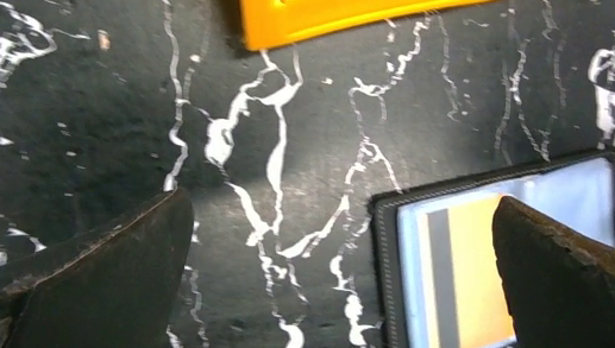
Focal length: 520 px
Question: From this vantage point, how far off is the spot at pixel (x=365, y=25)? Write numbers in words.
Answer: twenty-four centimetres

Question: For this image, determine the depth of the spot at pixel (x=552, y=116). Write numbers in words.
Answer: twenty-eight centimetres

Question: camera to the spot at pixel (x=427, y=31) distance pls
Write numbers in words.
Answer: twenty-five centimetres

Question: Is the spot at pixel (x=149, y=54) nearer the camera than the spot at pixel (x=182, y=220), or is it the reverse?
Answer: the spot at pixel (x=182, y=220)

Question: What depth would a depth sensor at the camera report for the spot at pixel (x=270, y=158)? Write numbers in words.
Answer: twenty-four centimetres

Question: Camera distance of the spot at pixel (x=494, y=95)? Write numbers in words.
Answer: twenty-six centimetres

